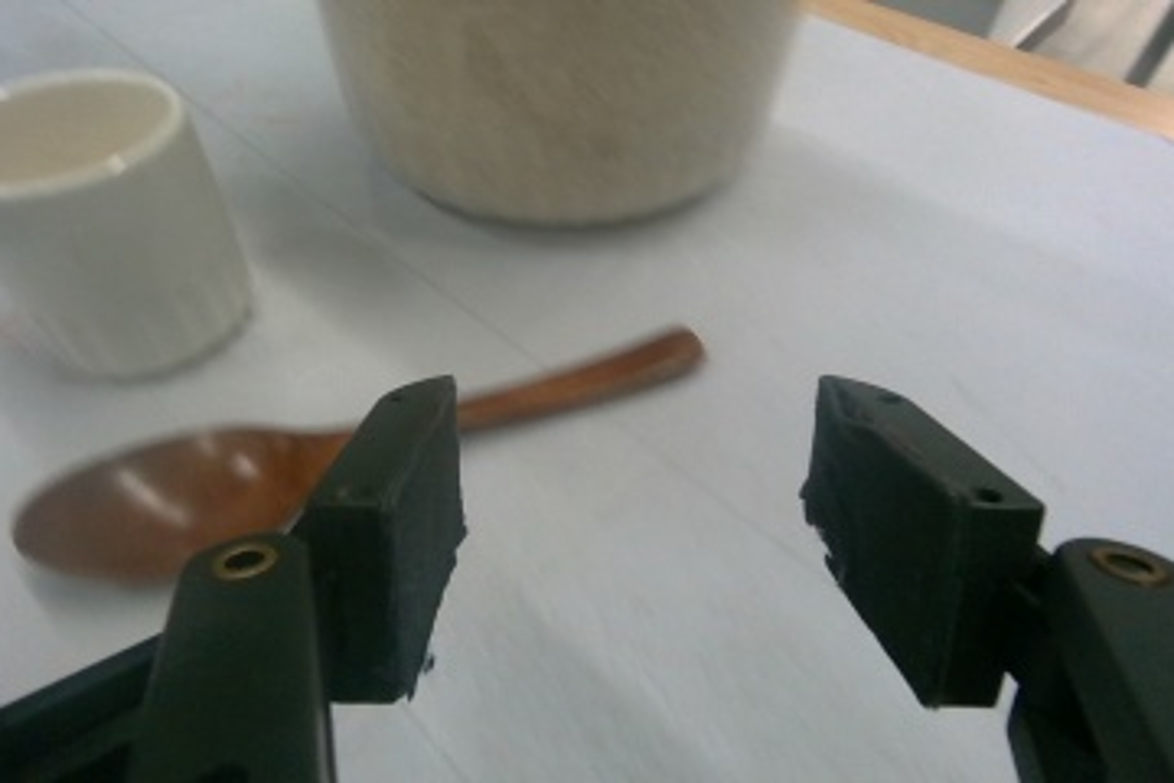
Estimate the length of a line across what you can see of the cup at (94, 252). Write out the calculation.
Real size ≈ 8.7 cm
Edges: (26, 79), (142, 374)
Apparent size = sqrt((142 - 26)^2 + (374 - 79)^2) = 317 px
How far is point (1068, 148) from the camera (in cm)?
31.5
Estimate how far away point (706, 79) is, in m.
0.218
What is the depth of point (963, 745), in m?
0.153
